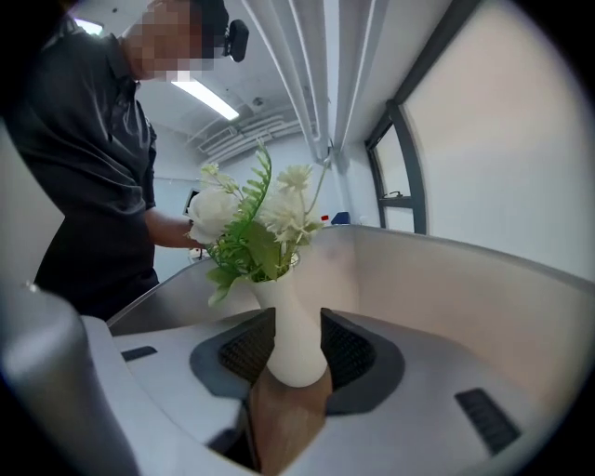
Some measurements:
- So how far is the spot at <248, 139> from the spot at <232, 167> (feet)? Don't use digits.
- three feet
- I'd like the distance from the camera to the spot at <297, 146>. In feet, please. Don't use digits.
- nine feet
- Determine whether the spot at <232, 167> is positioned at a distance of less than 20 feet from the camera.
- yes
- Where along the depth axis is the spot at <272, 153>, counting from the camera (feet)? Don't use digits.
- nine feet
- Pick the nearer of the spot at <360, 127> and the spot at <248, 139>.
- the spot at <360, 127>
- How far is the spot at <247, 157> from me, looking through this camera (feet)? Don't use digits.
- ten feet
- Say the depth of the spot at <414, 164>. In feet, please. Don't use digits.
- three feet
